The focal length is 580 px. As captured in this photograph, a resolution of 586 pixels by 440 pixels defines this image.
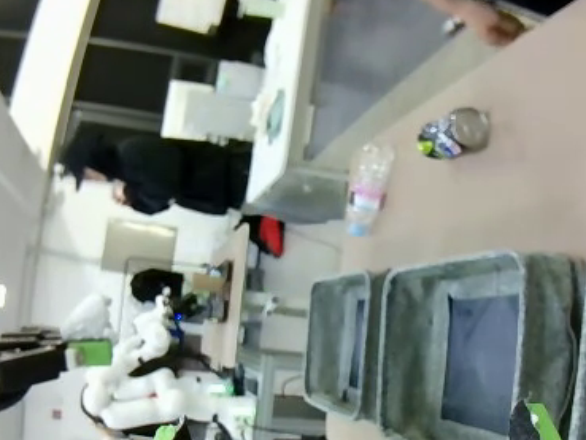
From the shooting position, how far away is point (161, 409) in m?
2.345

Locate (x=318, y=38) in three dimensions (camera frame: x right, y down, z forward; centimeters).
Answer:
(8.3, -64.4, 199.7)

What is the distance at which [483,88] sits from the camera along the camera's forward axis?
0.736 m

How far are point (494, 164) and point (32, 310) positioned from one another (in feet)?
19.592

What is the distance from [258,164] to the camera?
2.265m

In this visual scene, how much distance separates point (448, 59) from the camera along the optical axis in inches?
113.41

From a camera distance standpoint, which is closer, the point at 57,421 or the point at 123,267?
the point at 57,421

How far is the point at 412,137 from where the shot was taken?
37.03 inches

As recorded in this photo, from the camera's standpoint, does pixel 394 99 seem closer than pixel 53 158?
Yes

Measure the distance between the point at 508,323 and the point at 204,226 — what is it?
6011 millimetres

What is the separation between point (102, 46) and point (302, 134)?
5.065 m

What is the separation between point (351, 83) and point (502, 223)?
3.853 m

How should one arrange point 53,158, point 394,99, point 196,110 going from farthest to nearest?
point 53,158 > point 196,110 > point 394,99

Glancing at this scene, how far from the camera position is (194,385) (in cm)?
255.1

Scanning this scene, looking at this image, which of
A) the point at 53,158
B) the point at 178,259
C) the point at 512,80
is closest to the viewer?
the point at 512,80

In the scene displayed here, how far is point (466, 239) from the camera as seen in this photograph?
72.9 cm

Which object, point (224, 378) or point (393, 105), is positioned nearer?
point (224, 378)

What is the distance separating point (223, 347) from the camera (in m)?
2.462

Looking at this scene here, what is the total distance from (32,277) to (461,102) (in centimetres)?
589.7

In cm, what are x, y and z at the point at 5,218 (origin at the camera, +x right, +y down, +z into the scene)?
(-244.9, -5.6, 453.9)

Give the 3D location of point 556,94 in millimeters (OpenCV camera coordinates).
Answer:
(285, -142, 581)

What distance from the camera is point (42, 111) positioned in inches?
222.12

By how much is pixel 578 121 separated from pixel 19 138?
489.5 cm
